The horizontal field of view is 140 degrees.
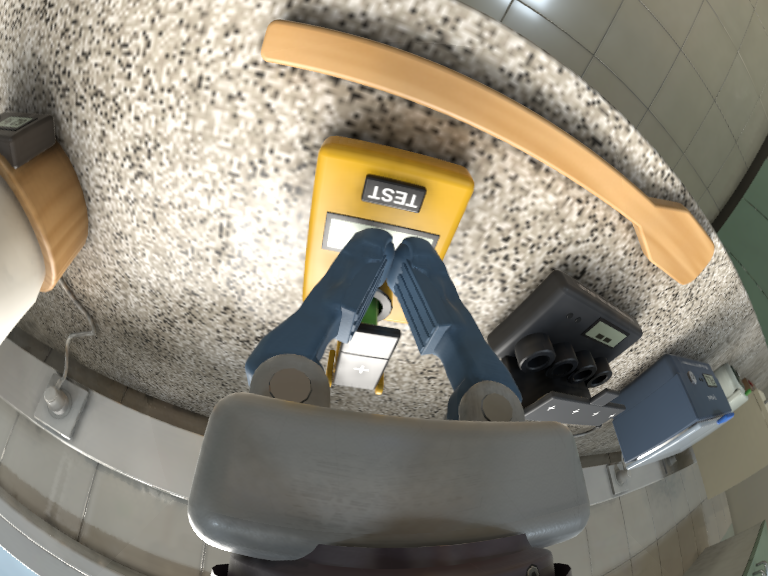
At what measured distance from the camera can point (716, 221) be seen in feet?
3.29

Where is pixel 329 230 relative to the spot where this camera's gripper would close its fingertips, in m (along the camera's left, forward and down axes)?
(0.031, 0.040, -0.017)

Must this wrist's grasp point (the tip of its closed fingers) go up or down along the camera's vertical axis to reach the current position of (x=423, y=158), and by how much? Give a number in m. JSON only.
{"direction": "up", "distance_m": 0.052}

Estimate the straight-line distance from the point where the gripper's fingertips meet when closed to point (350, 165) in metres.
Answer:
0.05

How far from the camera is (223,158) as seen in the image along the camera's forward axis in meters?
0.15

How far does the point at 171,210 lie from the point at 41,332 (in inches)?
19.15

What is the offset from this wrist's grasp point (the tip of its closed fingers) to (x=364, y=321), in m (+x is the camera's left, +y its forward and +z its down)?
(0.013, 0.039, 0.031)

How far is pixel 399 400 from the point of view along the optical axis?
13.60 inches

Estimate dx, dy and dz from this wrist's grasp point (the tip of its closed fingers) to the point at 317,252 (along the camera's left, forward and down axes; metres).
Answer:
(0.040, 0.051, -0.007)

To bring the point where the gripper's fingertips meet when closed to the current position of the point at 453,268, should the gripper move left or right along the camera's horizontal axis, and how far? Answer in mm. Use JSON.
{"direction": "right", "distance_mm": 45}

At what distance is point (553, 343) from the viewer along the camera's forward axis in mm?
233

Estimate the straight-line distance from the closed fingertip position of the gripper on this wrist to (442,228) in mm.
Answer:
52

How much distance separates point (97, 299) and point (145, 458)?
230 millimetres

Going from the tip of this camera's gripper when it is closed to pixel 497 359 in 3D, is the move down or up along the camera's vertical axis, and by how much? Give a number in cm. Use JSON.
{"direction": "down", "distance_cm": 3.4}

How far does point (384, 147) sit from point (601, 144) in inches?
5.16

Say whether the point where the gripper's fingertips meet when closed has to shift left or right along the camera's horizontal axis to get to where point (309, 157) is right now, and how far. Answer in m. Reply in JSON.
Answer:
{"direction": "left", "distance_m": 0.043}

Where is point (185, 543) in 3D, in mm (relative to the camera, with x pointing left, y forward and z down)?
(286, 279, 369)

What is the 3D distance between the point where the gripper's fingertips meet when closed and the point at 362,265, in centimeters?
2.5

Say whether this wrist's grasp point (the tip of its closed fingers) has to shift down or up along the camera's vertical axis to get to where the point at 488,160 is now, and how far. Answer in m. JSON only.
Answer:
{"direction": "up", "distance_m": 0.057}

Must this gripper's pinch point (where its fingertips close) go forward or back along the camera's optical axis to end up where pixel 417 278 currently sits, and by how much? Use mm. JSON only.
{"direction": "back", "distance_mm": 20}
